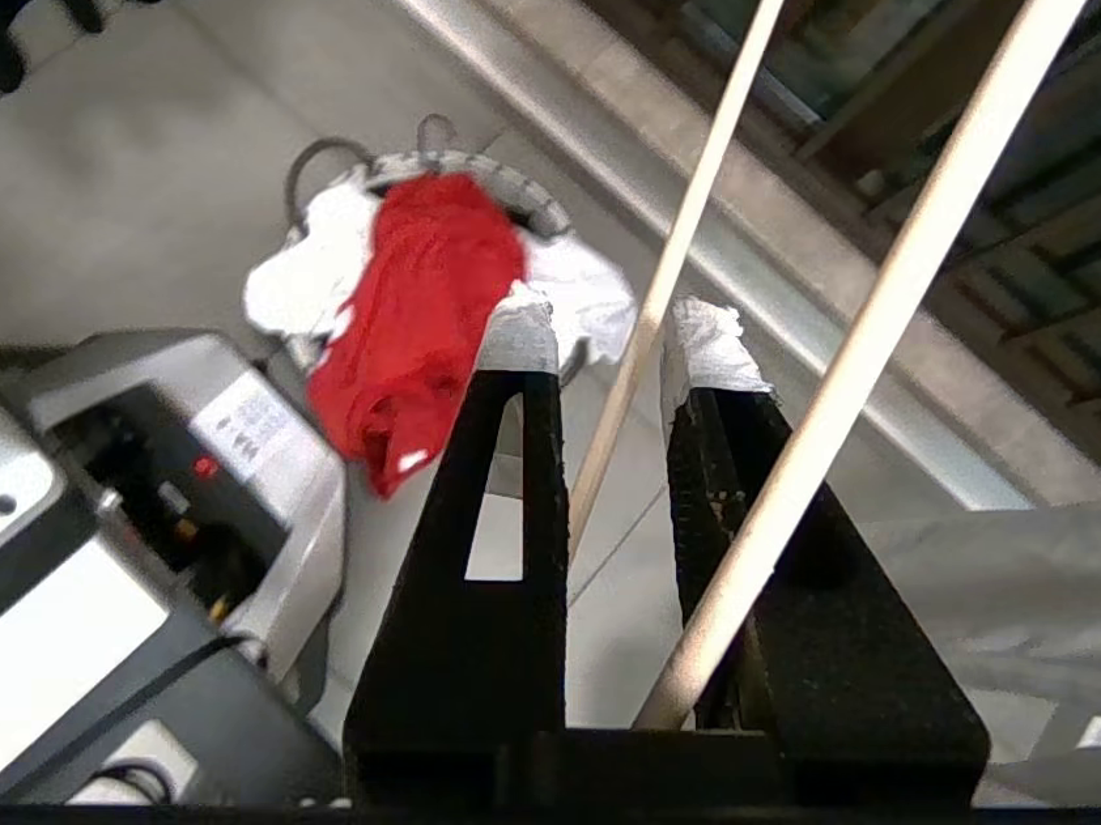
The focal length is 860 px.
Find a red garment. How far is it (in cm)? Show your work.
Location: (391, 378)
Edges: (351, 458), (477, 184)
Apparent size = sqrt((477 - 351)**2 + (458 - 184)**2) = 302 px
True size ~ 38.0 cm
Distance from the camera = focal length * true size / apparent size = 860 * 38.0 / 302 = 108.2 cm
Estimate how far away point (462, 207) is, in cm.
106.2
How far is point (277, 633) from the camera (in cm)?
103.4
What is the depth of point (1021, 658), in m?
0.622
